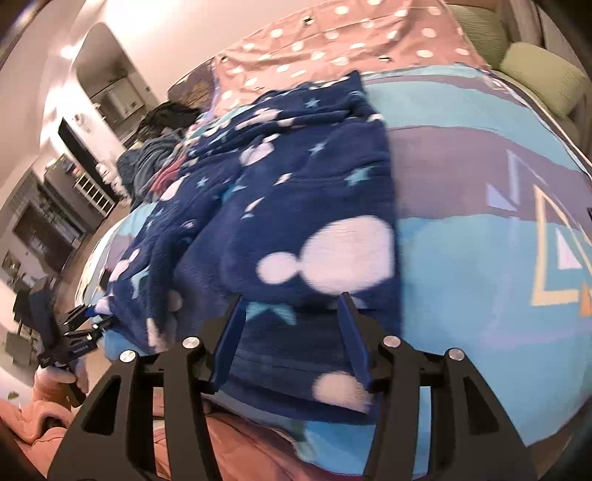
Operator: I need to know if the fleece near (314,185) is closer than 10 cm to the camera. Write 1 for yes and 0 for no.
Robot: 0
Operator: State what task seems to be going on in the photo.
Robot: Someone seems to be folding or spreading a blanket on a bed using hand-held grippers.
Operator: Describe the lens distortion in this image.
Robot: Strong wide-angle, fisheye-like curving
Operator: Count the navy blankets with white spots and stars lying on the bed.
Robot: One
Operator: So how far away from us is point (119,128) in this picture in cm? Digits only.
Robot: 257.9
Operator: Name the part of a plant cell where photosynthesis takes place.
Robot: The chloroplast
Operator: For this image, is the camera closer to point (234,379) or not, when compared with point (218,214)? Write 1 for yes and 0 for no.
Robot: 1
